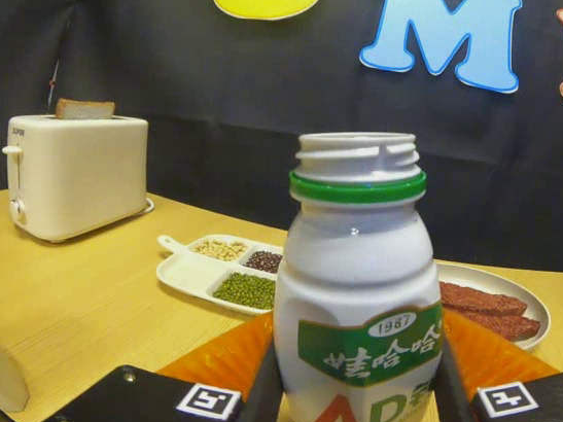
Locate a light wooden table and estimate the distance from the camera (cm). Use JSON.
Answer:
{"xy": [86, 297], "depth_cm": 25.8}

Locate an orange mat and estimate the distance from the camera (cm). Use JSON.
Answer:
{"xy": [215, 359], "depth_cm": 10.9}

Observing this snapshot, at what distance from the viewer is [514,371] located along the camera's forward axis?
7.7 centimetres

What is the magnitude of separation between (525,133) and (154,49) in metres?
0.848

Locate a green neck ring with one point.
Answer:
(358, 190)

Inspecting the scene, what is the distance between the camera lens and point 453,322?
11.8cm

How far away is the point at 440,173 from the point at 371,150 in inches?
22.97

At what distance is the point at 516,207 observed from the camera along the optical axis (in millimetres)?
564

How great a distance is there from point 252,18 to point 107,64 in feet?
1.323

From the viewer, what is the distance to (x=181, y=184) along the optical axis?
0.722 m

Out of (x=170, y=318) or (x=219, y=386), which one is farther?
(x=170, y=318)

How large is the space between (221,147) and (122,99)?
1.017ft

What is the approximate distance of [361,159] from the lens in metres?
0.082

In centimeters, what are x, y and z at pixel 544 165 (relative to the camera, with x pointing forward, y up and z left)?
(52.9, 9.7, -53.1)

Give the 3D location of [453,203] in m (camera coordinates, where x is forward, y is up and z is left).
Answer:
(0.596, 0.012, -0.332)

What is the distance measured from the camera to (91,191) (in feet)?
1.262

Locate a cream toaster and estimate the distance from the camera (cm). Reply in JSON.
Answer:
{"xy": [74, 176], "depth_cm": 35.2}

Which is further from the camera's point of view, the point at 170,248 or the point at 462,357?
the point at 170,248

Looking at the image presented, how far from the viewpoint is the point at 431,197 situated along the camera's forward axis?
1.982 feet

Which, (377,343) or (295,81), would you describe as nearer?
(377,343)

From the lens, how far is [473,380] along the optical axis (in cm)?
7.9
